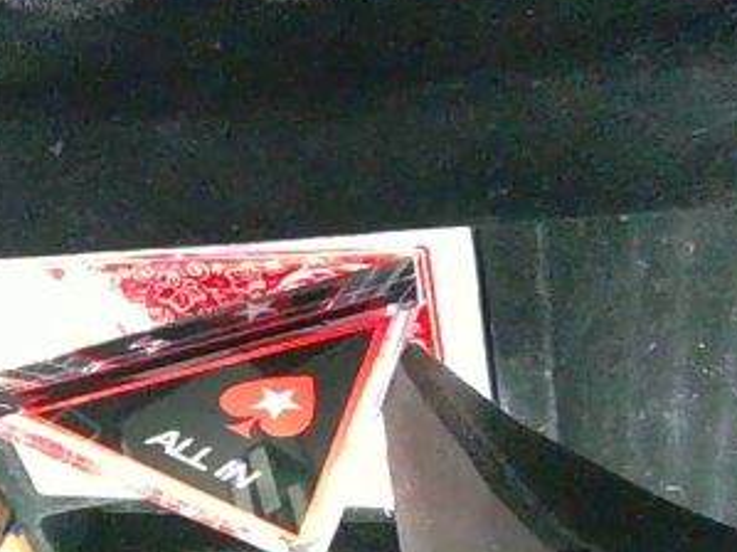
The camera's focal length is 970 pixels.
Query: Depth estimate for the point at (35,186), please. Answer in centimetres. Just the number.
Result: 9.6
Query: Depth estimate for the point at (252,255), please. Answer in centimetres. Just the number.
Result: 14.2
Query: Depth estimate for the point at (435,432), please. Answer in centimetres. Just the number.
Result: 11.6
